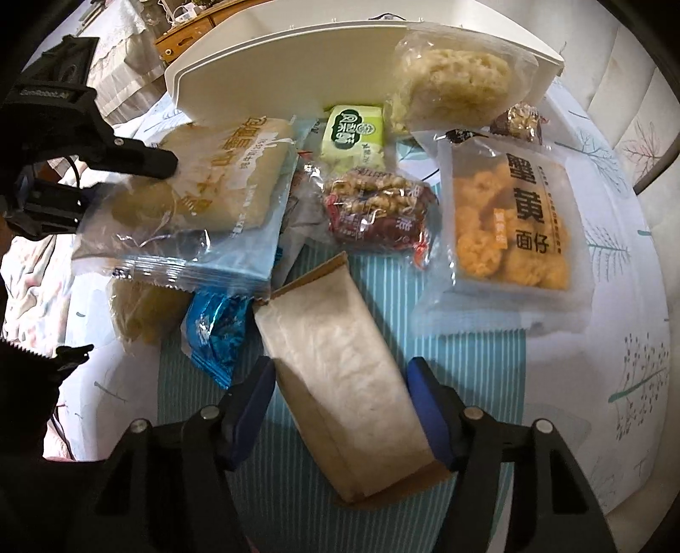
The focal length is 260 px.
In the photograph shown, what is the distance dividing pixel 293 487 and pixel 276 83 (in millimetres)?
258

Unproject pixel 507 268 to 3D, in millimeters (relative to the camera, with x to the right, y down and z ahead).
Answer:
(72, -11, 96)

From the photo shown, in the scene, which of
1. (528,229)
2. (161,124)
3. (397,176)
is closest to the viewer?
(528,229)

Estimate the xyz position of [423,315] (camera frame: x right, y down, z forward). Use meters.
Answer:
(0.037, 0.010, 0.114)

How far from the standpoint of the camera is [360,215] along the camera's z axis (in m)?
0.122

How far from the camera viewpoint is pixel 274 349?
0.119 meters

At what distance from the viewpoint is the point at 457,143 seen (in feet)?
0.370

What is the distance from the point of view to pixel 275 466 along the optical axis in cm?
11.9

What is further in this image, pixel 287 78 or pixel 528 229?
pixel 287 78

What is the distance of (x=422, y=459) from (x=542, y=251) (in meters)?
0.110

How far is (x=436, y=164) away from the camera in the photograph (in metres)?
0.155

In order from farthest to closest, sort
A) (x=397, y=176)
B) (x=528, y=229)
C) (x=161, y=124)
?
(x=161, y=124) > (x=397, y=176) > (x=528, y=229)

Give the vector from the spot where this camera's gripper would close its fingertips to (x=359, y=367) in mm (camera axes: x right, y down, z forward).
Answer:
(7, -3, -16)

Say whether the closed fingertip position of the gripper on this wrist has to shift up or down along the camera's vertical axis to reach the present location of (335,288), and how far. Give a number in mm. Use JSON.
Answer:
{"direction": "up", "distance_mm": 39}

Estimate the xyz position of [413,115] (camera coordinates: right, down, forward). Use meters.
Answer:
(0.041, -0.101, 0.119)

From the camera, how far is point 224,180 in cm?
10.7

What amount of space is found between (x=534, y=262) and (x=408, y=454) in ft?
0.341

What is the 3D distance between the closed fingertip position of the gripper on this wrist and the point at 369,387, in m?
0.023

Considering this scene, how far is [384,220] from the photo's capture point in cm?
12.3

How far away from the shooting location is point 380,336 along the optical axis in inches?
4.65

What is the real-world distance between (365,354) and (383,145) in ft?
0.427

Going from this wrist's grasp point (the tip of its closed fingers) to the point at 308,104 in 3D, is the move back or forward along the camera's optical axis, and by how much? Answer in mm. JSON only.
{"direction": "forward", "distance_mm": 30}

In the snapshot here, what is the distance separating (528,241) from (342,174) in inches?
3.91

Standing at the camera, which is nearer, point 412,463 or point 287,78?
point 412,463

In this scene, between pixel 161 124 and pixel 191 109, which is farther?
pixel 161 124

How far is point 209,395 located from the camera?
13.5 cm

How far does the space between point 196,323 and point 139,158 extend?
0.096 m
